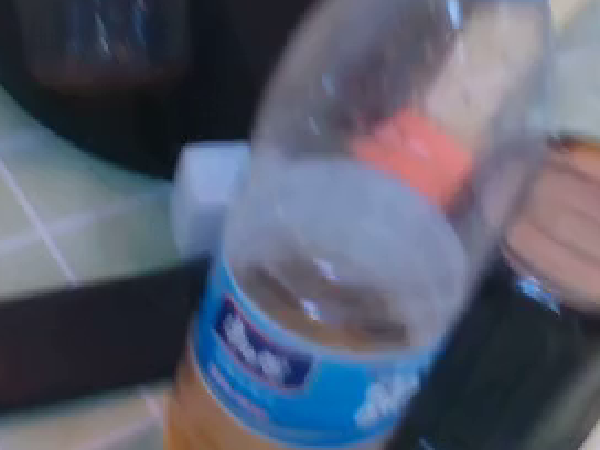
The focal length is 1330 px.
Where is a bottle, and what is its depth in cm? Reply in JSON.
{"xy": [398, 148], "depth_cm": 27.4}
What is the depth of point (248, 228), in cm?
30.7
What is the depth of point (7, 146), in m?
0.46
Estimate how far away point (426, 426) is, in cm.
38.2
